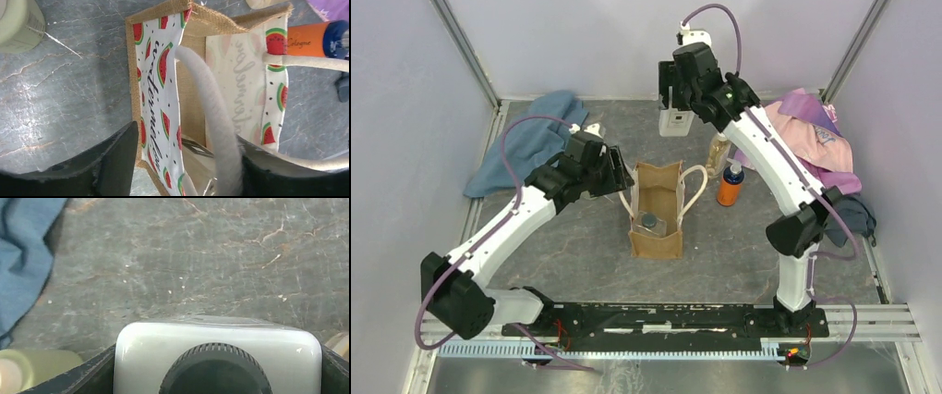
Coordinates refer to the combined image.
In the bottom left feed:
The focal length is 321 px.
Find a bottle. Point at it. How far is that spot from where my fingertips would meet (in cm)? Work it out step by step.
Where the fingertips would meet: pixel (216, 348), depth ≈ 14.9 cm
Bottle: pixel (217, 348), depth ≈ 9.5 cm
Forward = object depth - fingertip depth = 9.5 - 14.9 = -5.4 cm
Right of the fingertips ≈ 0.1 cm
Down from the fingertips ≈ -0.6 cm
Total distance = sqrt(forward^2 + right^2 + down^2) = sqrt((-5.4)^2 + 0.1^2 + (-0.6)^2) = 5.4 cm
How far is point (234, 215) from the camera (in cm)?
48.3
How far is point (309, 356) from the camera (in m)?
0.108
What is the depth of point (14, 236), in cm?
48.5
